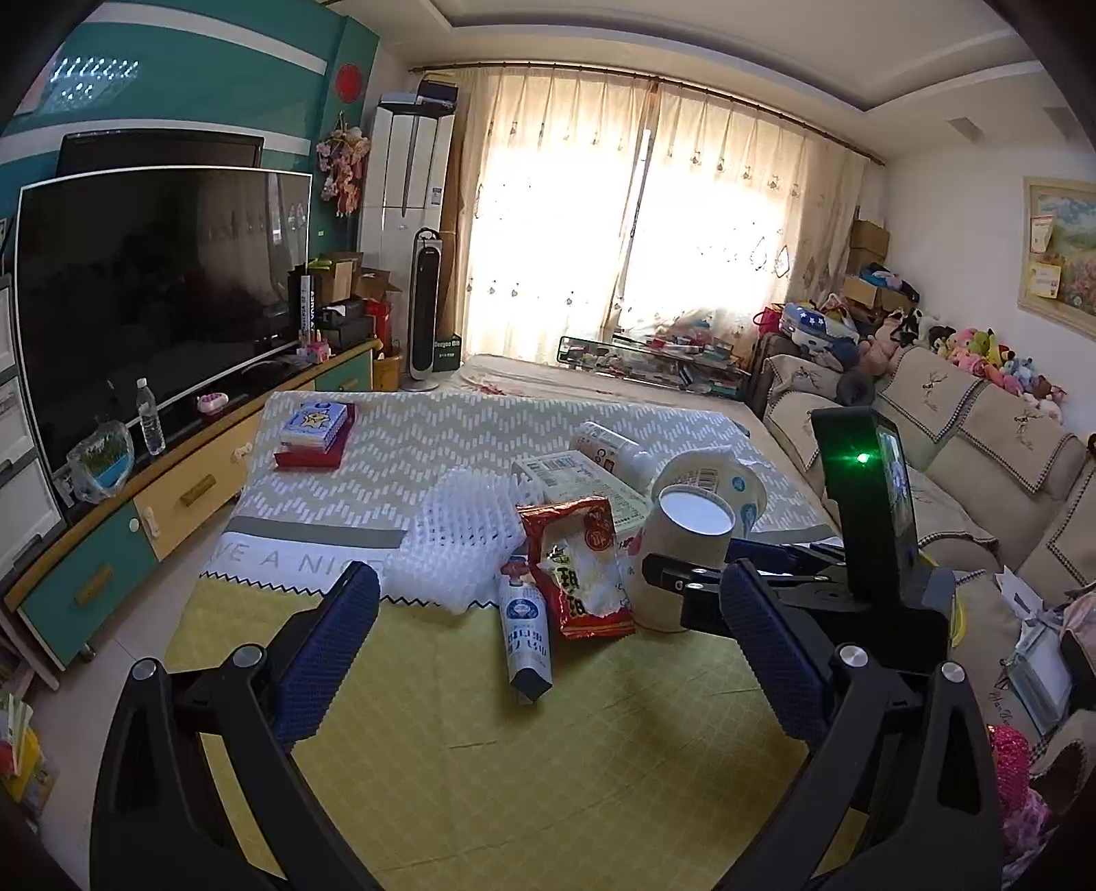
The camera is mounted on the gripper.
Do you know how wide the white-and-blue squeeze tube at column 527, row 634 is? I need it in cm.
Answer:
2.6 cm
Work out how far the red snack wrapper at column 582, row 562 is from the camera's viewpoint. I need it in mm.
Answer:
271 mm
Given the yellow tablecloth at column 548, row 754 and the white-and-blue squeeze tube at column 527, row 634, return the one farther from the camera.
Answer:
The white-and-blue squeeze tube
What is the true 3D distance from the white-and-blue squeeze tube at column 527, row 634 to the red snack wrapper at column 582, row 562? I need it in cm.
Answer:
6.9 cm
